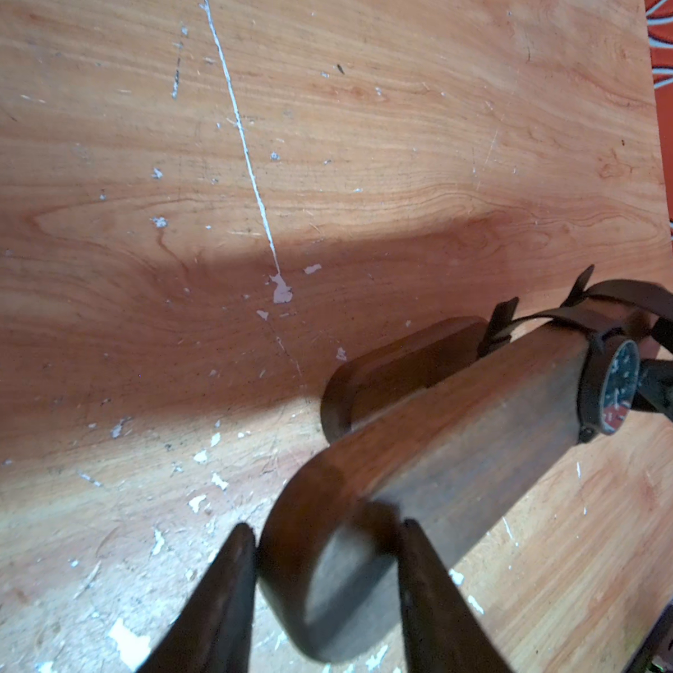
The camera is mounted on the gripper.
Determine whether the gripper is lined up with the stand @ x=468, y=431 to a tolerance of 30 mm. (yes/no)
No.
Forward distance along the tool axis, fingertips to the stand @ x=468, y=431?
Approx. 24 mm.
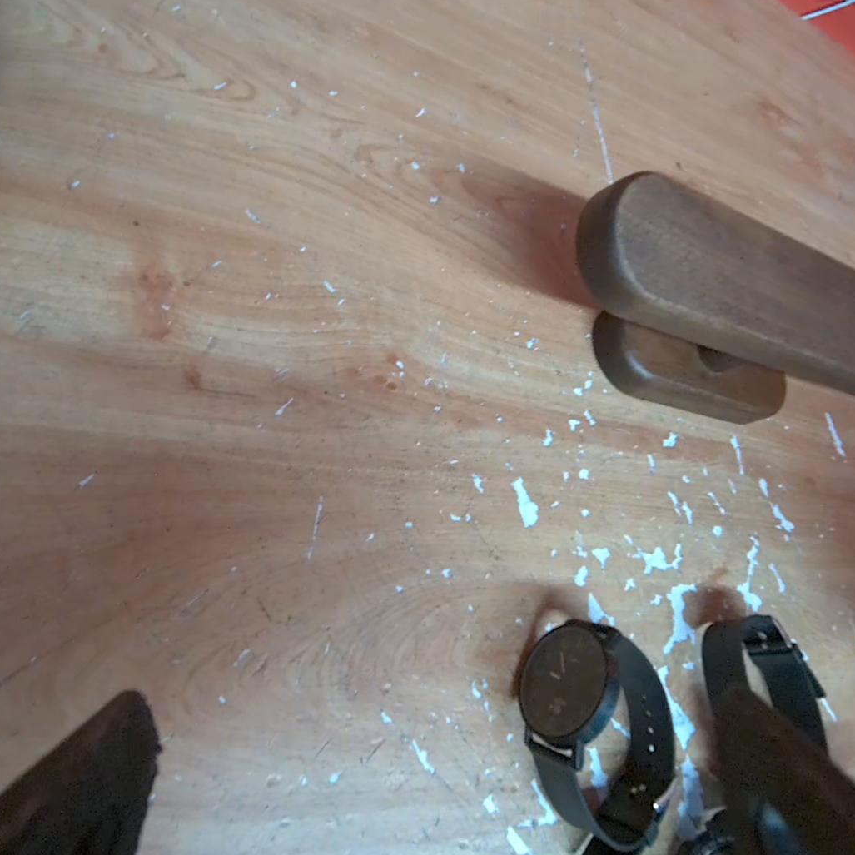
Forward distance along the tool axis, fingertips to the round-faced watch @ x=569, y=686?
Approx. 72 mm.
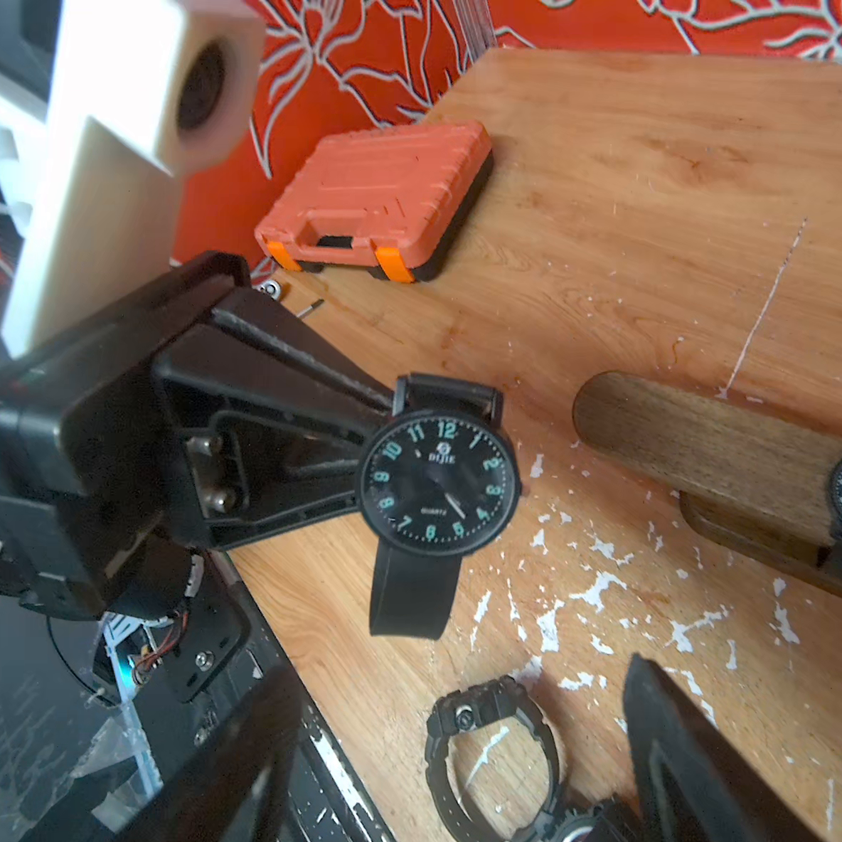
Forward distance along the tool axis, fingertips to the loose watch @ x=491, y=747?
Approx. 115 mm.
